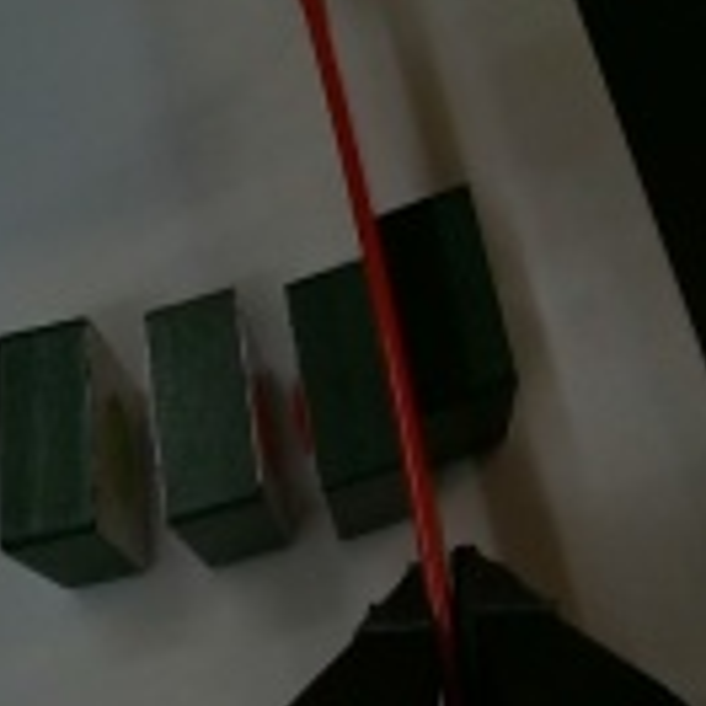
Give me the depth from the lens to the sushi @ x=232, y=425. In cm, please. 16.2 centimeters
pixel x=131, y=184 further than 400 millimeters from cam no
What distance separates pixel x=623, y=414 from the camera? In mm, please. 191 millimeters
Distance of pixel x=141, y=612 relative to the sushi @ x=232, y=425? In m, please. 0.050 meters
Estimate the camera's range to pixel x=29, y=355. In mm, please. 176 millimeters
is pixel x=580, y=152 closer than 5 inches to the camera no
